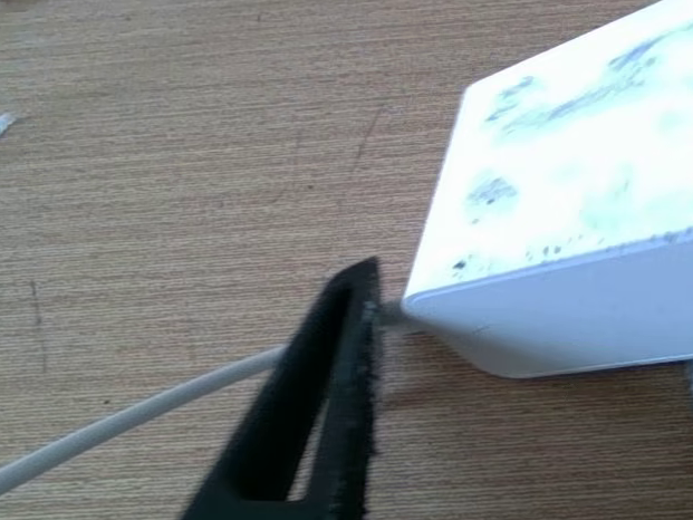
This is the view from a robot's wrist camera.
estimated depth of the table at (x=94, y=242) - 15.0 cm
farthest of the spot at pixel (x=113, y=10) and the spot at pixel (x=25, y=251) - the spot at pixel (x=113, y=10)
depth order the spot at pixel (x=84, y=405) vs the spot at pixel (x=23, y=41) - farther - the spot at pixel (x=23, y=41)
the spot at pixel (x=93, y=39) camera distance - 18.4 cm
